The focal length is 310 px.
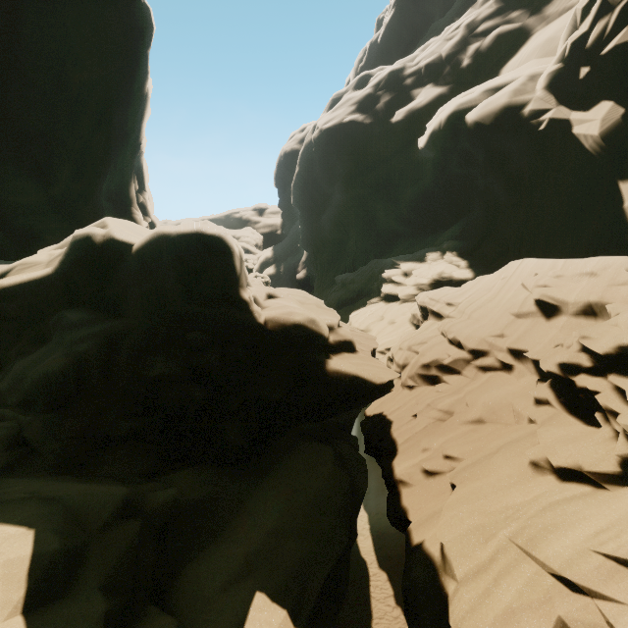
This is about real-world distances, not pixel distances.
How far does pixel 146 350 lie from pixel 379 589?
16904mm

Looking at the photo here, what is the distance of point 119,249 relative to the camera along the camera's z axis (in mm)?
7066

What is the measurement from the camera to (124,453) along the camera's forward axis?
7.06 meters

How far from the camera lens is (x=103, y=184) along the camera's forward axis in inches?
894

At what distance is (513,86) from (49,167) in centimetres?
3072

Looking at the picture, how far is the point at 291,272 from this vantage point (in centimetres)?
7919

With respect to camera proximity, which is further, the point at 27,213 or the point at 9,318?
the point at 27,213

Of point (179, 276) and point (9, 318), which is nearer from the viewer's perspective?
point (179, 276)

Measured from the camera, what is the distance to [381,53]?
59.1 m

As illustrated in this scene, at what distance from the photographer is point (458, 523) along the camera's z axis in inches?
233

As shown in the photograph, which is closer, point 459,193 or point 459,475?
point 459,475

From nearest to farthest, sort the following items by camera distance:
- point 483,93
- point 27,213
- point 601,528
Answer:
point 601,528, point 27,213, point 483,93

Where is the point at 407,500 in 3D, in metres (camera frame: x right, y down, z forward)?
(2.52, 5.03, 8.45)

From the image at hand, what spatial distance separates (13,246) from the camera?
18359mm

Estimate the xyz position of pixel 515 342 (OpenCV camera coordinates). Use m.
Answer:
(6.83, 0.98, 10.64)

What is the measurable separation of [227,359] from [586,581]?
22.9ft

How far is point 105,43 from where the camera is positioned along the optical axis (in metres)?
17.0

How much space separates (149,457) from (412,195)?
3329 centimetres

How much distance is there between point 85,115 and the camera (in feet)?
59.4

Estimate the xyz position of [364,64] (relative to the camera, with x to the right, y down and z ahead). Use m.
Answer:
(10.32, -51.00, 64.12)

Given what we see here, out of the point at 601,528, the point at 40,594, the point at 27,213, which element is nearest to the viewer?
the point at 40,594

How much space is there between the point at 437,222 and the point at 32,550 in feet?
114

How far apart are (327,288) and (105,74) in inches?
1506
